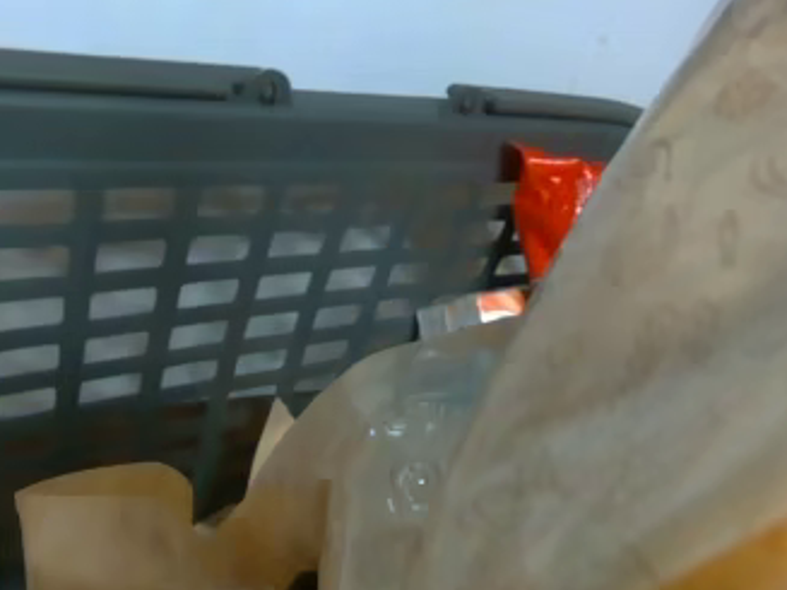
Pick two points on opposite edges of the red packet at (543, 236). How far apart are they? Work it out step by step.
Real size ≈ 5.5 cm
Edge pixels: (535, 279), (560, 158)
Apparent size = √((560 − 535)² + (279 − 158)²) = 124 px
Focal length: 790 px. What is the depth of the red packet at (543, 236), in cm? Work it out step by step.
Depth = focal length × real size ÷ apparent size = 790 × 5.5 ÷ 124 = 35.0 cm
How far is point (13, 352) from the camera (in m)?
0.29
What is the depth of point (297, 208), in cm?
31.7
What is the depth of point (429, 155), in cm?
33.2
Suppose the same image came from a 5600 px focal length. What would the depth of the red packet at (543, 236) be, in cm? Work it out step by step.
Depth = focal length × real size ÷ apparent size = 5600 × 5.5 ÷ 124 = 248.4 cm
